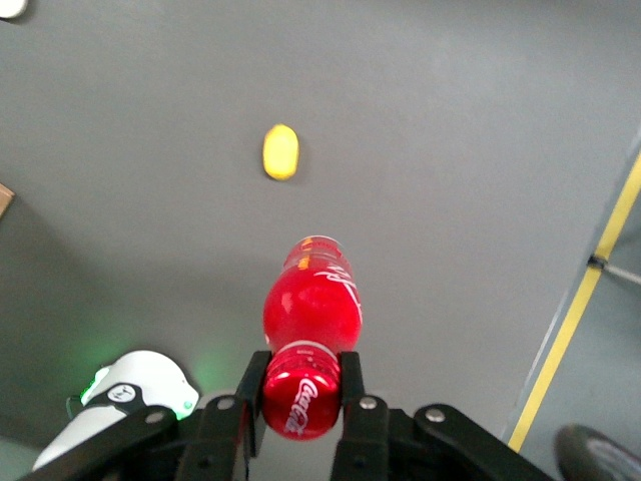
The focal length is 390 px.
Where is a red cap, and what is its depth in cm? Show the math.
Pixel: (301, 390)
Edge pixels: (301, 341), (301, 440)
Apparent size = 440 − 341 = 99 px
Real size ≈ 3.1 cm
Depth = focal length × real size / apparent size = 390 × 3.1 / 99 = 12.2 cm
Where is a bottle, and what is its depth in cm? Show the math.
Pixel: (312, 320)
Edge pixels: (265, 337), (356, 338)
Apparent size = √((356 − 265)² + (338 − 337)²) = 91 px
Real size ≈ 4.1 cm
Depth = focal length × real size / apparent size = 390 × 4.1 / 91 = 17.6 cm
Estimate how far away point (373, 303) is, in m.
0.681
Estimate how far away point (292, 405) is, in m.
0.120
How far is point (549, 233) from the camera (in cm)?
65.5
